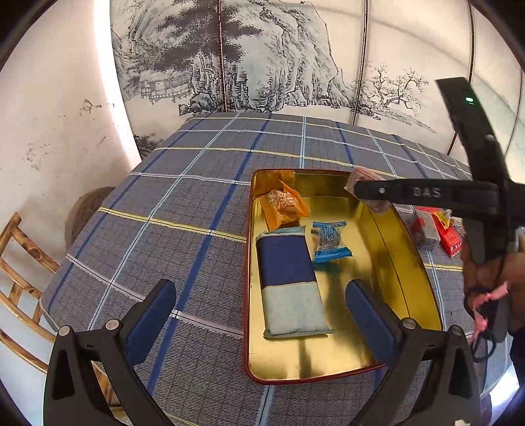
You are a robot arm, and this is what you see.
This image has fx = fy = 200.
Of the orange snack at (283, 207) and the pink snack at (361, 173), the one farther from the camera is the orange snack.
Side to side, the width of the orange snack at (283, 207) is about five centimetres.
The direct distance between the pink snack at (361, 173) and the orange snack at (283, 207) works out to ten centimetres.
